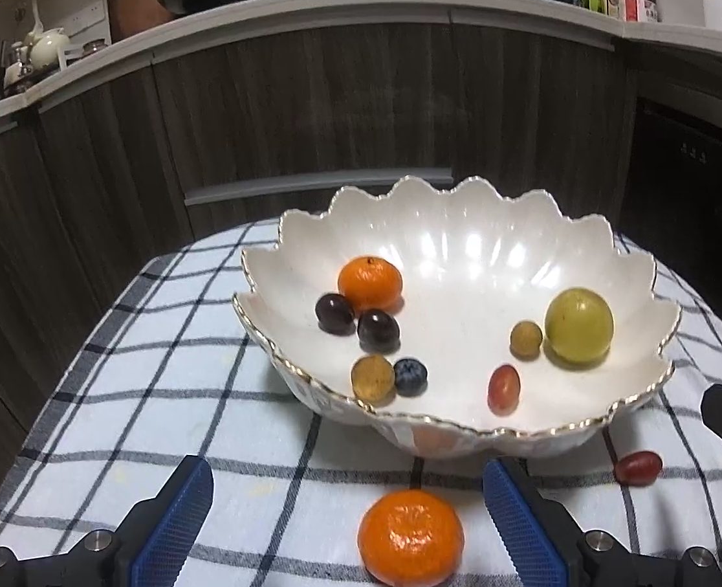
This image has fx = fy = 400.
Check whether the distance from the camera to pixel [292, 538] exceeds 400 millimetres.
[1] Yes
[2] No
2
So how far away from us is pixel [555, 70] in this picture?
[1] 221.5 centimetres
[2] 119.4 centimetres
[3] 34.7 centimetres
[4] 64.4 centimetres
4
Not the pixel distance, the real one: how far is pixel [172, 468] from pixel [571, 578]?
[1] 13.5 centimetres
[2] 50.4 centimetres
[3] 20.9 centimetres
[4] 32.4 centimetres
3
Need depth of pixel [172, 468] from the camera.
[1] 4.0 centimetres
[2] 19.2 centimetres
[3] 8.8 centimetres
2
